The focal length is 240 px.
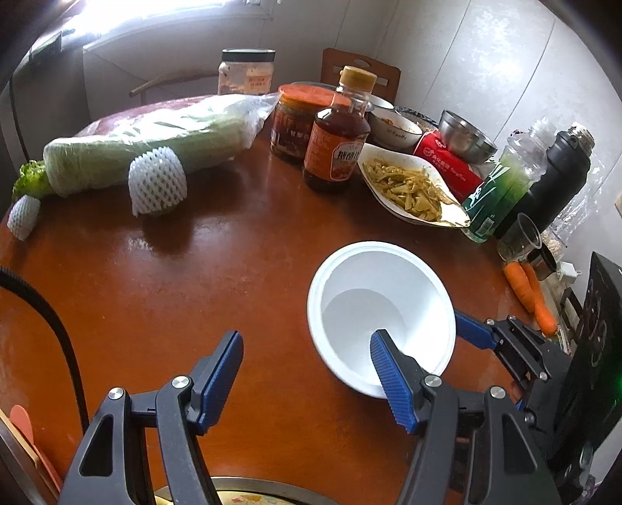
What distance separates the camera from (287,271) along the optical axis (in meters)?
0.212

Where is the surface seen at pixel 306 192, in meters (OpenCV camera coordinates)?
(-0.002, -0.094, 0.276)

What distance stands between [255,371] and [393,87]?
1.320 m

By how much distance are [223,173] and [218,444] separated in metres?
0.284

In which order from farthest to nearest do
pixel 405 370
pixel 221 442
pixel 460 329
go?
pixel 460 329, pixel 221 442, pixel 405 370

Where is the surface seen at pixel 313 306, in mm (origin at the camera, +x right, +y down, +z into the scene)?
(3, 21, 143)

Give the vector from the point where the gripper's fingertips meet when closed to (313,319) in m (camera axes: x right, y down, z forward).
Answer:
(0.003, -0.007, 0.007)

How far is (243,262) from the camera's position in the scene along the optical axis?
0.207 meters

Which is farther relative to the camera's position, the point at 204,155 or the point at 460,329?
the point at 204,155

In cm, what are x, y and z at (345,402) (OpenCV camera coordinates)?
(2.8, 10.0, 16.1)

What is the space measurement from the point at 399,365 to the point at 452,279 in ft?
0.717

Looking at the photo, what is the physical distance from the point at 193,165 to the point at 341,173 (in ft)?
0.556

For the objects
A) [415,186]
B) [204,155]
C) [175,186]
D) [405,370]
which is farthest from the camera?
[415,186]

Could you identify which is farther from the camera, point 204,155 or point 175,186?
point 204,155

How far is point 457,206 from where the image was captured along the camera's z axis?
295 mm

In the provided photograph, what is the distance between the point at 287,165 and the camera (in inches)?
11.81

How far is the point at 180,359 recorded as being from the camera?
0.151 metres

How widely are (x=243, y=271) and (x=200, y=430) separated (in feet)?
0.503

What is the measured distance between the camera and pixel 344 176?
264mm

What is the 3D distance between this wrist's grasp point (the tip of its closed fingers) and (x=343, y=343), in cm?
5.8

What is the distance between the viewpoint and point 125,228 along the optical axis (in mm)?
196

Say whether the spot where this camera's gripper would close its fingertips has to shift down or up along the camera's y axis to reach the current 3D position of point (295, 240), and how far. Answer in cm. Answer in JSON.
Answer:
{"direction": "up", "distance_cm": 6.5}

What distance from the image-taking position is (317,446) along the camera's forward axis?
5.45 inches

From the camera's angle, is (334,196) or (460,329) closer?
(460,329)

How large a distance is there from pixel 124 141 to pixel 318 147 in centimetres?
21.6

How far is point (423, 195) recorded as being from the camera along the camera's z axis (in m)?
0.294

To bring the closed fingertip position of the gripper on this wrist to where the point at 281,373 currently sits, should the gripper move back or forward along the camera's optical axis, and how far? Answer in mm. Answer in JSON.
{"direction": "forward", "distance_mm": 34}
